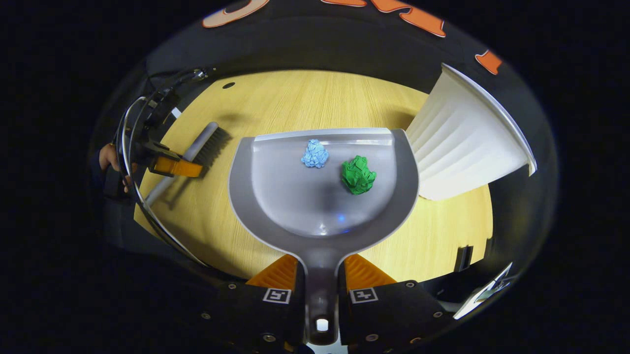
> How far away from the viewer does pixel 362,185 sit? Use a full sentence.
The distance between the lens and pixel 362,185 is 6.3in.
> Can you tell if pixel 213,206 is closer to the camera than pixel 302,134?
No.
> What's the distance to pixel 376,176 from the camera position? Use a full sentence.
In camera coordinates, pixel 376,176 has a depth of 6.5in.
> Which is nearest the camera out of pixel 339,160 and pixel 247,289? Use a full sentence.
Of pixel 339,160 and pixel 247,289, nearest the camera position is pixel 247,289.
